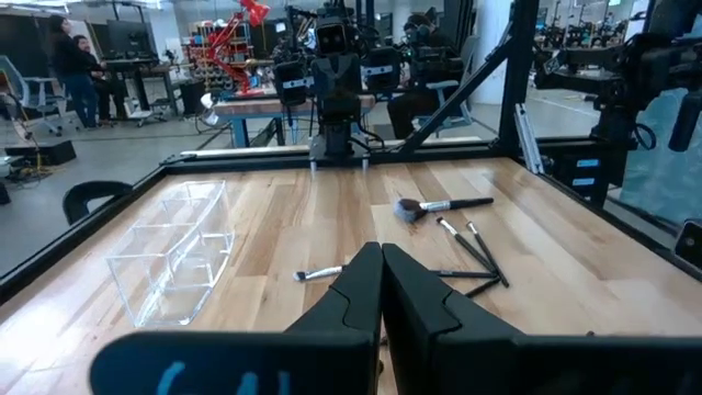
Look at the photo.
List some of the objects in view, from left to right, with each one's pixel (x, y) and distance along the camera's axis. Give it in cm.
1. office chair: [44, 103]; 383.2 cm
2. office chair: [75, 202]; 56.3 cm
3. black desk: [115, 67]; 427.4 cm
4. computer monitor: [129, 40]; 431.8 cm
5. black desk: [163, 70]; 451.6 cm
6. clear acrylic organizer: [168, 263]; 43.0 cm
7. makeup brush: [408, 210]; 50.8 cm

